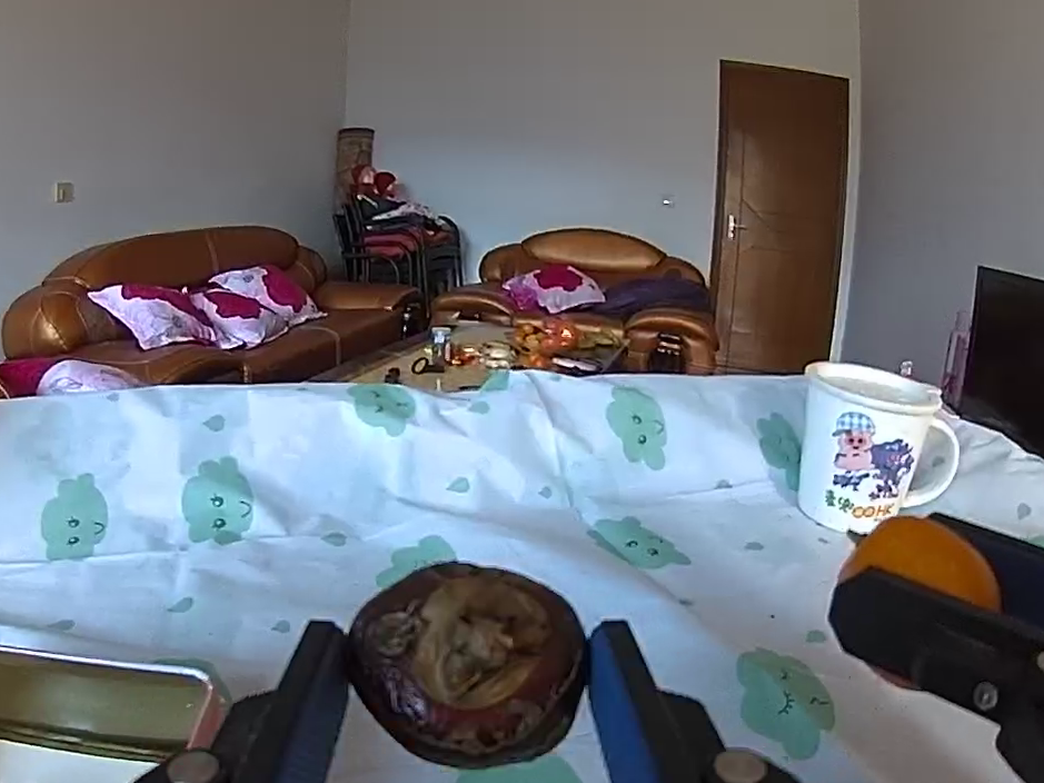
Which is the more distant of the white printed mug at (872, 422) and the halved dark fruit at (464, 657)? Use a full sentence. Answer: Looking at the white printed mug at (872, 422) and the halved dark fruit at (464, 657), the one further back is the white printed mug.
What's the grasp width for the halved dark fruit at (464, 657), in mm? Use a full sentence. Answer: The halved dark fruit at (464, 657) is roughly 40 mm across.
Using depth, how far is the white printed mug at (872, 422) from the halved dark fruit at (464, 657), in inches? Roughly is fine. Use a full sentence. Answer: The white printed mug at (872, 422) and the halved dark fruit at (464, 657) sit about 14 in from each other.
